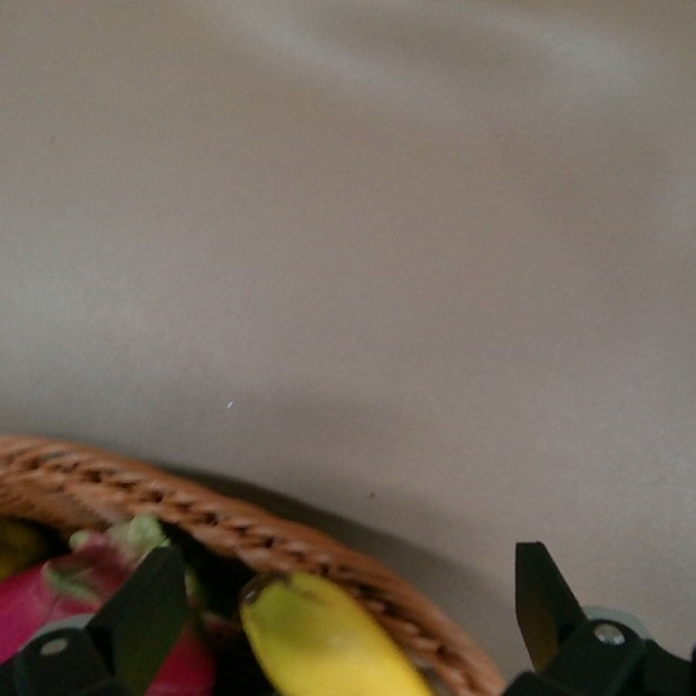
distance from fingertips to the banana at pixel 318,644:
30 millimetres
